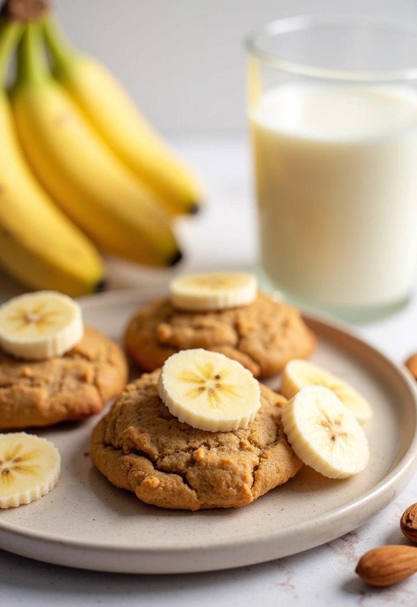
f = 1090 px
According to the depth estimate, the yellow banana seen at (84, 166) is 570 mm from the camera.
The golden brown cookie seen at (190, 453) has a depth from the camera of 391 mm.
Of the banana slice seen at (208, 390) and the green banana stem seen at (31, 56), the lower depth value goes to the banana slice.
